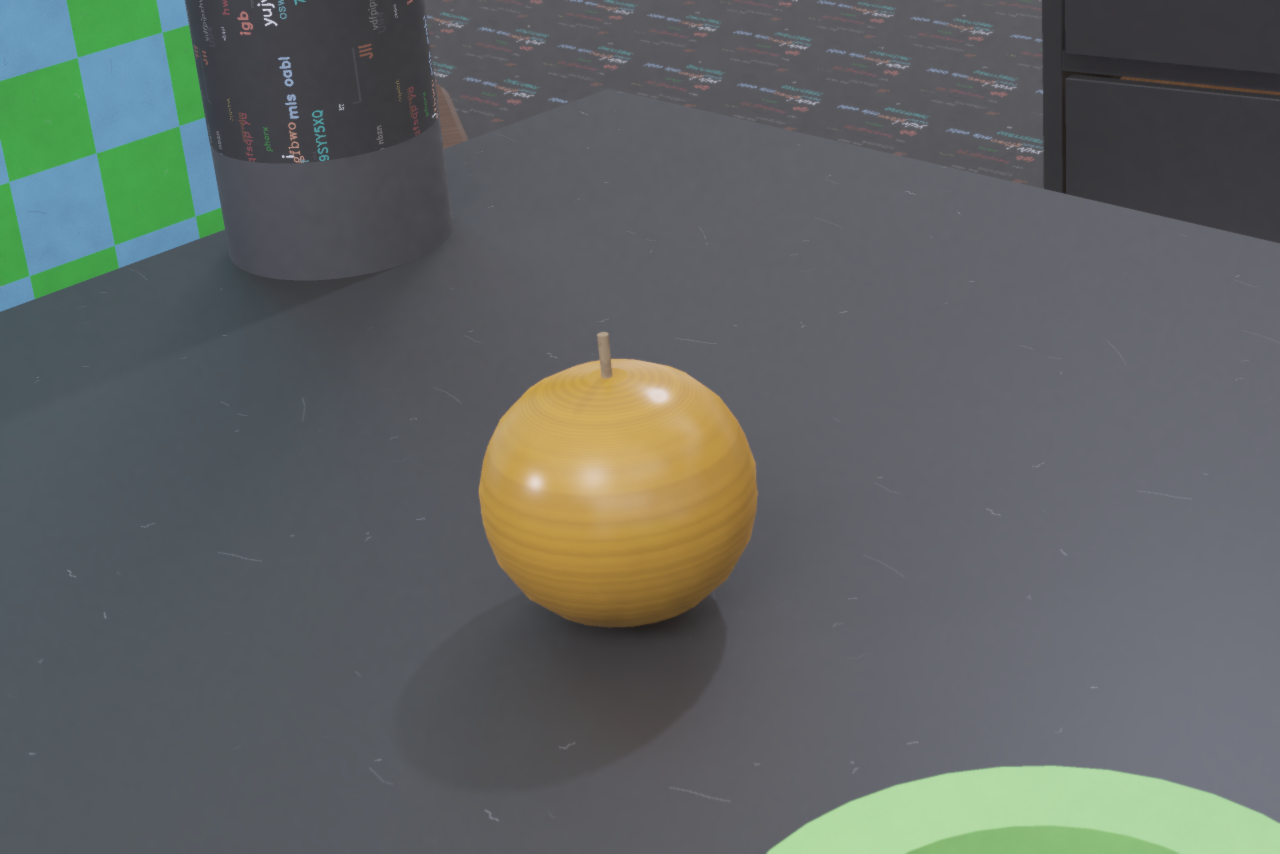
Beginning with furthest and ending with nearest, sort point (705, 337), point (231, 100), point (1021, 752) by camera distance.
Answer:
1. point (231, 100)
2. point (705, 337)
3. point (1021, 752)

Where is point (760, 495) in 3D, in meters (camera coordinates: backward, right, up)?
(-0.576, 0.030, -0.017)

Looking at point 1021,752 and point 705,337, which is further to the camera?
point 705,337

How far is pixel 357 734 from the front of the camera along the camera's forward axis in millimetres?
492

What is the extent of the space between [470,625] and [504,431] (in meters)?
0.051

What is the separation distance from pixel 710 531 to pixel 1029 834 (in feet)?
0.392

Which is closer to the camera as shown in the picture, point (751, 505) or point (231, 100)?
point (751, 505)

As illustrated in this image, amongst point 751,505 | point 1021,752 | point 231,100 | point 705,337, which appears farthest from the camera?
point 231,100

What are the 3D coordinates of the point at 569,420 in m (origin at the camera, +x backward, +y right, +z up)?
(-0.497, -0.015, 0.001)

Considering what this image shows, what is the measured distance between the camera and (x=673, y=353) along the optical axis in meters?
0.661

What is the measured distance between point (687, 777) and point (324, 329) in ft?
0.906

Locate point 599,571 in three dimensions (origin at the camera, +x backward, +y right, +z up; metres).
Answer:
(-0.494, -0.009, -0.031)

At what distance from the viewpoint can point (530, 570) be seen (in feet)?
1.646

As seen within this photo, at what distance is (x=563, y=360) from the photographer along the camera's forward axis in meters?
0.663

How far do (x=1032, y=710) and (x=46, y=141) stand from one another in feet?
2.373

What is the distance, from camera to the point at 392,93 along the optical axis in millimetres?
723

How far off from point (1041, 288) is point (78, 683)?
12.27 inches

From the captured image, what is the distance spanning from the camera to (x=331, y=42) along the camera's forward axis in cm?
70.6

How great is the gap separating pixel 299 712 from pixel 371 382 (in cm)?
17.6

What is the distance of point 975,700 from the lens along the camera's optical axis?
48.3 centimetres

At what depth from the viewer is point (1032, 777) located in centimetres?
41.5

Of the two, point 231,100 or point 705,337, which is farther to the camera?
point 231,100

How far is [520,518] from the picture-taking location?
498 mm
